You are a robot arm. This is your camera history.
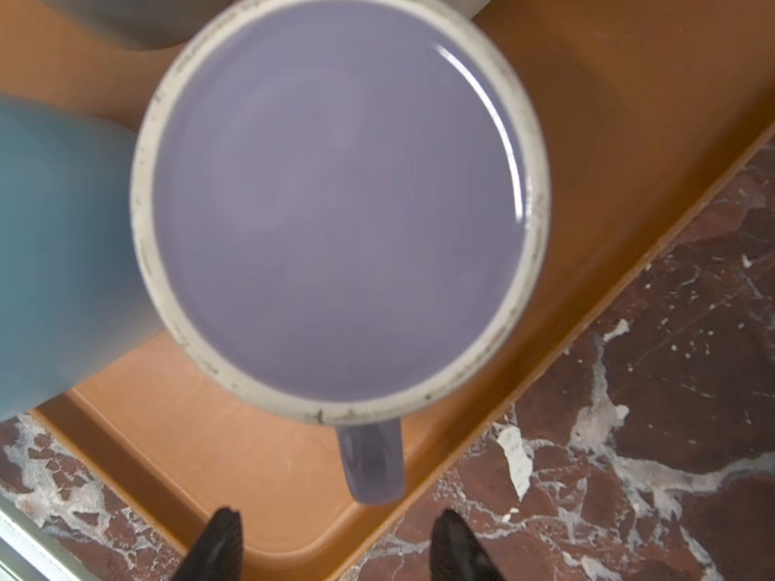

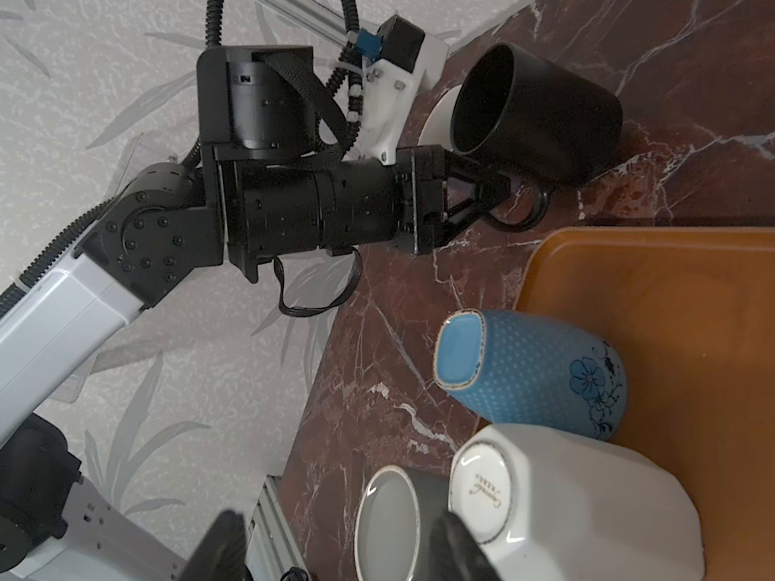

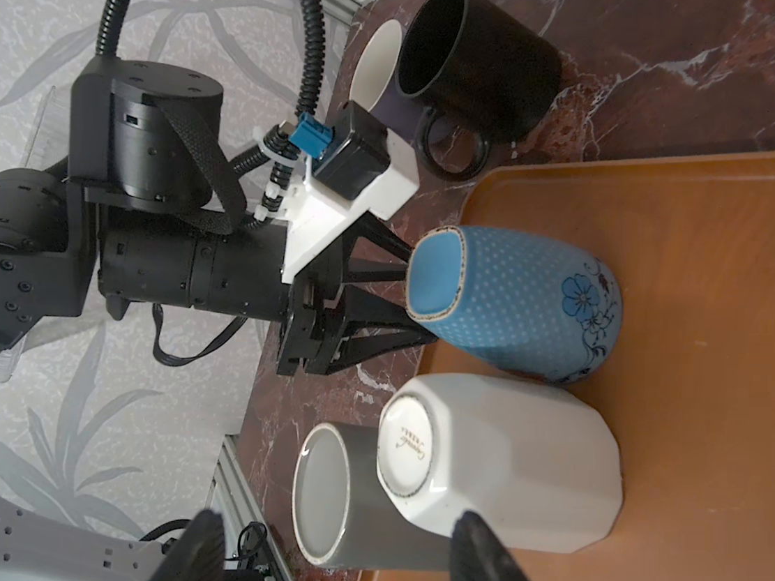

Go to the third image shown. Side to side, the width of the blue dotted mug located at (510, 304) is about 7.3 centimetres.
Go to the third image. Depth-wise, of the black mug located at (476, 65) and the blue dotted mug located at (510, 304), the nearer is the blue dotted mug.
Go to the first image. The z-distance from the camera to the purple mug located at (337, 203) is 8.4 centimetres.
